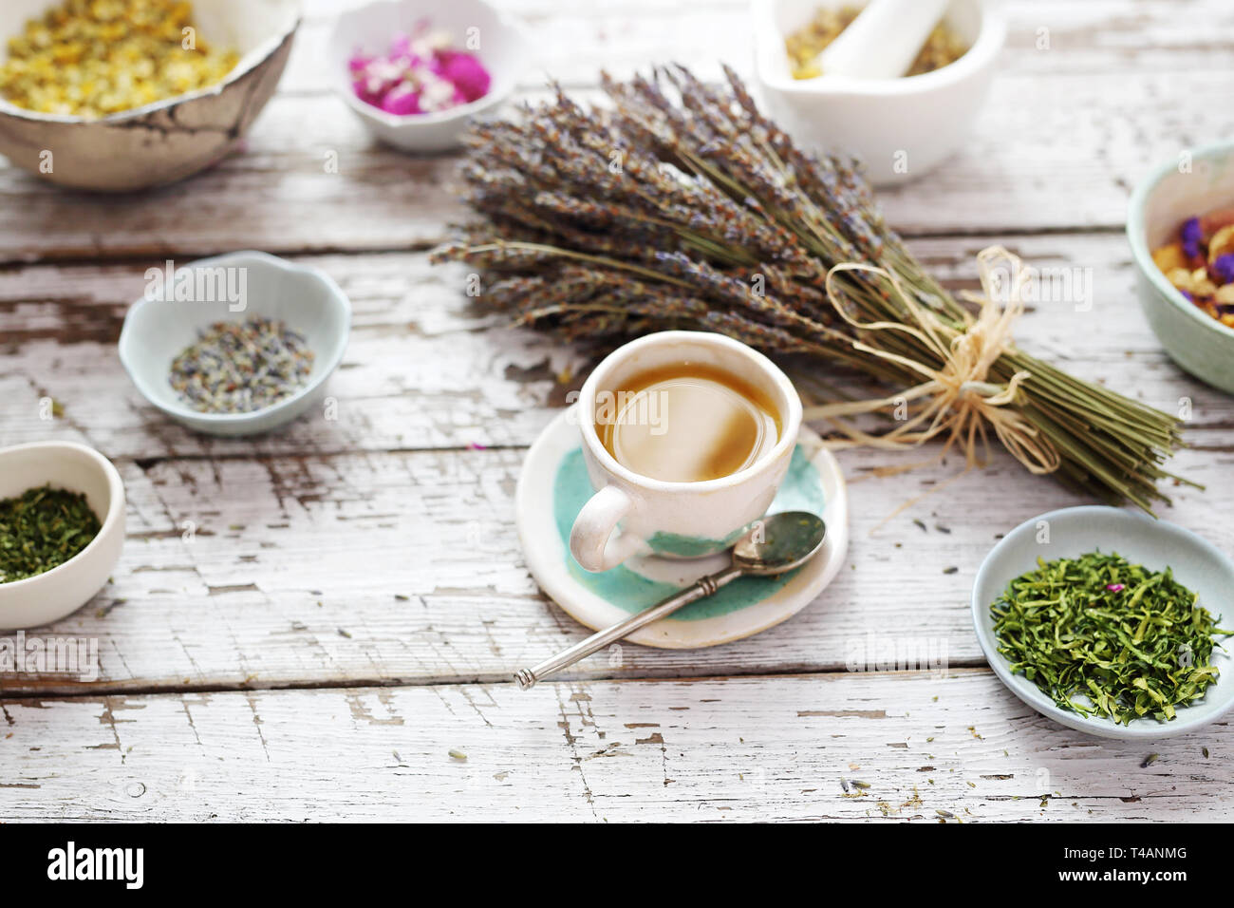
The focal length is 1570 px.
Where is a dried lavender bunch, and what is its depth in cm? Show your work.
Location: (741, 258)
Opposite edges: (470, 135), (1180, 444)
Span in the image = √((1180 − 470)² + (444 − 135)²) = 774 px
Real span ≈ 32.9 cm
Depth = focal length × real span ÷ span in the image = 1570 × 32.9 ÷ 774 = 66.7 cm
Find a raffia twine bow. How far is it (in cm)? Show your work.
Location: (955, 374)
Opposite edges: (893, 274), (970, 468)
Span in the image = √((970 − 893)² + (468 − 274)²) = 209 px
Real span ≈ 8.7 cm
Depth = focal length × real span ÷ span in the image = 1570 × 8.7 ÷ 209 = 65.4 cm
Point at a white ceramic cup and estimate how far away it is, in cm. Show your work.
Location: (677, 501)
Opposite edges: (597, 571), (751, 349)
Span in the image = √((751 − 597)² + (571 − 349)²) = 270 px
Real span ≈ 9.9 cm
Depth = focal length × real span ÷ span in the image = 1570 × 9.9 ÷ 270 = 57.6 cm
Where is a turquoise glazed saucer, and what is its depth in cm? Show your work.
Location: (665, 576)
Opposite edges: (519, 537), (838, 566)
Span in the image = √((838 − 519)² + (566 − 537)²) = 320 px
Real span ≈ 12.4 cm
Depth = focal length × real span ÷ span in the image = 1570 × 12.4 ÷ 320 = 60.8 cm
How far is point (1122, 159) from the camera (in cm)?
76.4
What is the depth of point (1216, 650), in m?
0.576
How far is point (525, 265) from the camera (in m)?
0.696
